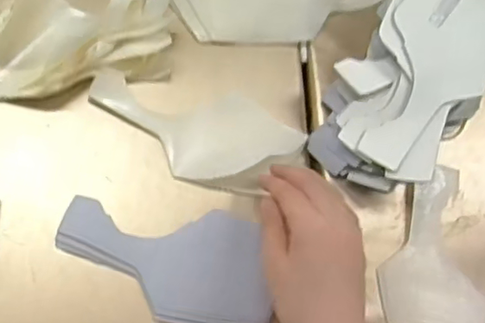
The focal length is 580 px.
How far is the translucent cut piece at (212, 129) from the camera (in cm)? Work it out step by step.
Opposite edges: (88, 97), (306, 140)
Actual span: about 18.6 cm
Span in pixels = sqrt((306 - 88)^2 + (140 - 97)^2) = 222 px
Depth = focal length * actual span / span in pixels = 580 * 18.6 / 222 = 48.6 cm
